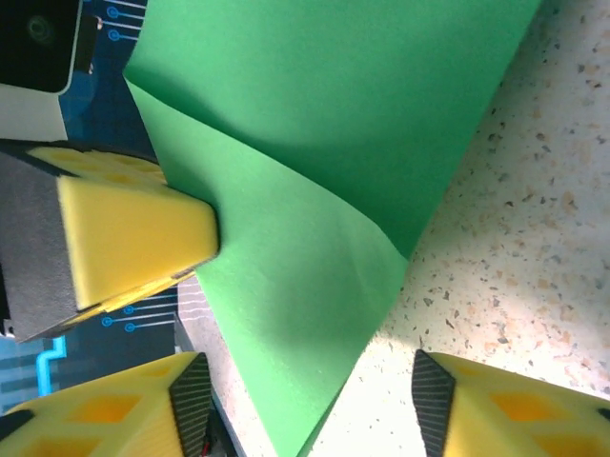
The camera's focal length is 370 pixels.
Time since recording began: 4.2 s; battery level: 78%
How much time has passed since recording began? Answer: 4.2 s
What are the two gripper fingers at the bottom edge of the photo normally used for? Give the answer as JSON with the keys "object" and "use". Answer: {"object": "gripper fingers", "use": "grasping and holding objects"}
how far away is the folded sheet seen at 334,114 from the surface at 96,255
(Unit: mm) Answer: 71
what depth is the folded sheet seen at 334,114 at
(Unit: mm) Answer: 100
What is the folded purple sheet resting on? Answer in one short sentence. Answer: The folded sheet is green, not purple, and it rests partly on a speckled surface.
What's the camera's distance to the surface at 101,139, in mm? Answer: 661
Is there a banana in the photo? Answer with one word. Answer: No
